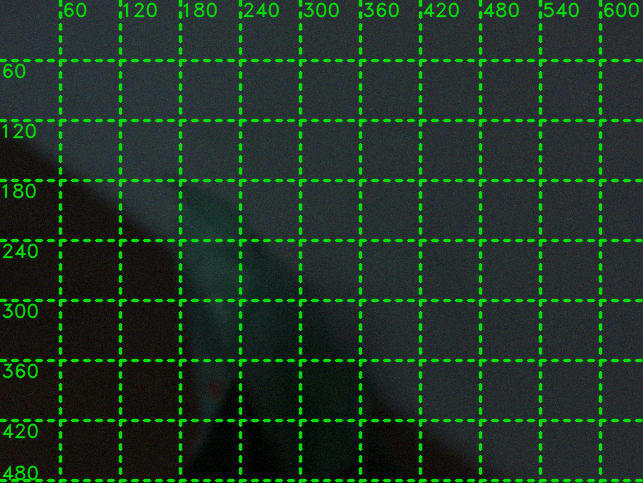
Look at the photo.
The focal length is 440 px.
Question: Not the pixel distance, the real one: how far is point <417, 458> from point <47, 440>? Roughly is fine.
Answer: 30 cm

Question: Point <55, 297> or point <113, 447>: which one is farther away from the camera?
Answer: point <55, 297>

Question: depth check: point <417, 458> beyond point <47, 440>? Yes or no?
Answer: yes

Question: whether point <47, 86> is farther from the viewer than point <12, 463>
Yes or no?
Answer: yes

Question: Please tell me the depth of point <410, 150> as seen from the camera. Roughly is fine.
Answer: 28 cm

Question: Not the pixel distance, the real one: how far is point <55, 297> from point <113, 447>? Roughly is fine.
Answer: 14 cm

